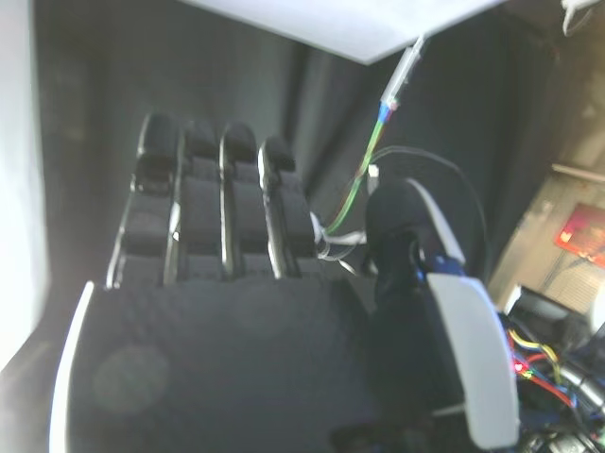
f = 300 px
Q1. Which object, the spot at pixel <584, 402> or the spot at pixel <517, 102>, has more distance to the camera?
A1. Farther: the spot at pixel <517, 102>

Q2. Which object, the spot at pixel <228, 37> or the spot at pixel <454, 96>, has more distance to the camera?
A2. Farther: the spot at pixel <454, 96>

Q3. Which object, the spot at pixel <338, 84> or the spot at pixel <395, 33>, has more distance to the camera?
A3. Farther: the spot at pixel <338, 84>

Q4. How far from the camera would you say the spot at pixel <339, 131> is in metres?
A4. The depth is 0.815 m.

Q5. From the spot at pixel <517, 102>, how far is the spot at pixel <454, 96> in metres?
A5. ~0.314 m

